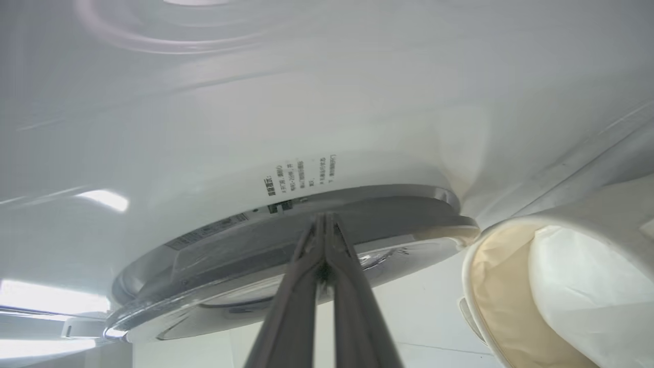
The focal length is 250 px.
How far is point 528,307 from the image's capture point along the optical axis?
422 millimetres

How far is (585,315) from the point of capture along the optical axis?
1.087 feet

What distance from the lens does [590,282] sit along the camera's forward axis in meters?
0.321

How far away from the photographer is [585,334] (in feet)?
1.089

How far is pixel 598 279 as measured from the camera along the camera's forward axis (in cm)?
31.1

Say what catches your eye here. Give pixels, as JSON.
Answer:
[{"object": "washing machine door", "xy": [230, 266]}]
